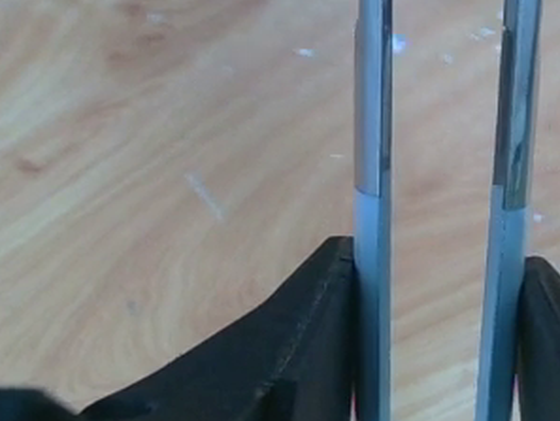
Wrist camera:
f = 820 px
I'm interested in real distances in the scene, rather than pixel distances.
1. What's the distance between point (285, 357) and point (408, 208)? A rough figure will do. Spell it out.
Twenty-one centimetres
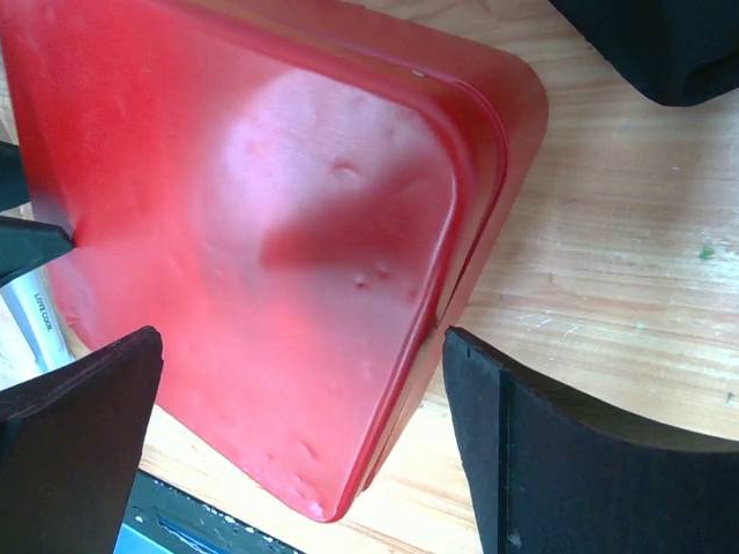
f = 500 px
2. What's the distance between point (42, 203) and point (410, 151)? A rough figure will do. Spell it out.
Eighteen centimetres
